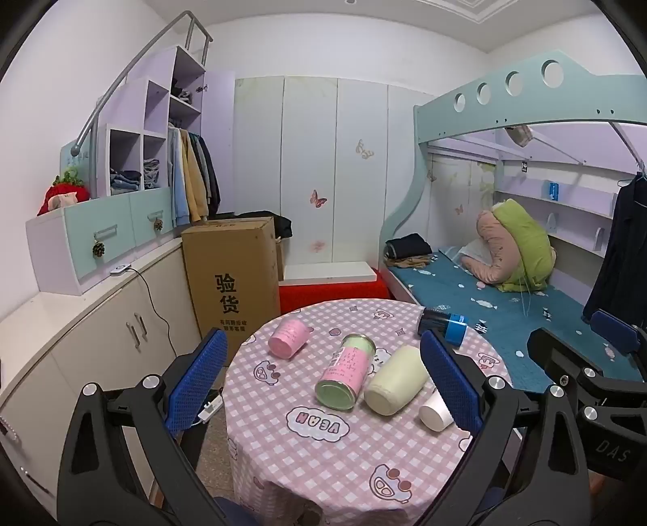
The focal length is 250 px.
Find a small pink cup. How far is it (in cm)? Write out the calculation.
Pixel: (290, 335)
Endpoints: (272, 354), (302, 322)
Span in the image = sqrt((302 - 272)^2 + (354 - 322)^2) = 44 px
Physical span ≈ 9.0 cm
Depth = focal length * physical span / span in the image = 250 * 9.0 / 44 = 51.1 cm
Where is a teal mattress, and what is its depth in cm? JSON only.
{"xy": [441, 285], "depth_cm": 143.5}
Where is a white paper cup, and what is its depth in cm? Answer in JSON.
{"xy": [434, 413], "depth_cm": 27.6}
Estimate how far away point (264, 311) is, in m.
1.257
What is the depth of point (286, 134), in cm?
164.5
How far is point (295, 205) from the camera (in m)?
1.816
